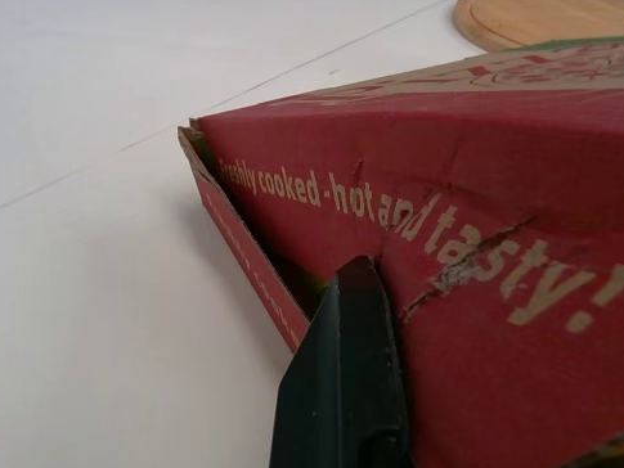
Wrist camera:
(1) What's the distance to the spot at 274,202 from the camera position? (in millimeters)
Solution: That's 161 mm.
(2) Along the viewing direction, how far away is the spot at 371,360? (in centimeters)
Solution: Close to 6.5 cm.
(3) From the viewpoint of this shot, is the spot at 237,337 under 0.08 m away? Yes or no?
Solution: No
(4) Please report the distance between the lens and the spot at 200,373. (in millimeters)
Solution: It's roughly 171 mm from the lens.
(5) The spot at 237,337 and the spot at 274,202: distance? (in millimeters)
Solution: Looks like 53 mm.
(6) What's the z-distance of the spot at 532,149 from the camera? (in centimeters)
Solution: Looks like 6.0 cm.
